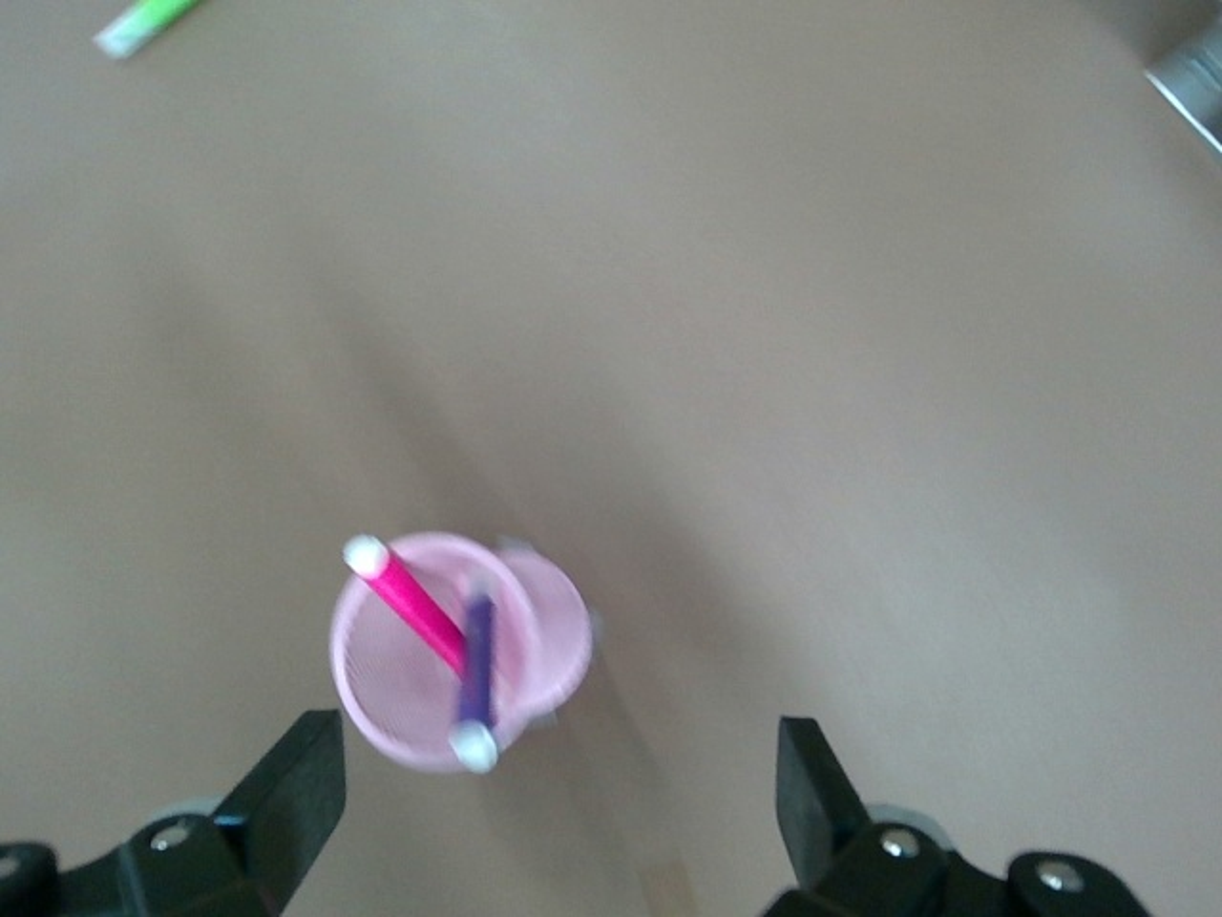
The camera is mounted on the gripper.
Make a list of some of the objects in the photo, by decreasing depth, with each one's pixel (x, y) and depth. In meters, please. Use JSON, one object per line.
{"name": "pink cup", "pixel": [392, 686], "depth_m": 0.304}
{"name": "pink marker", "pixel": [367, 556], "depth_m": 0.279}
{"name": "purple marker", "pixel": [470, 738], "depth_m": 0.274}

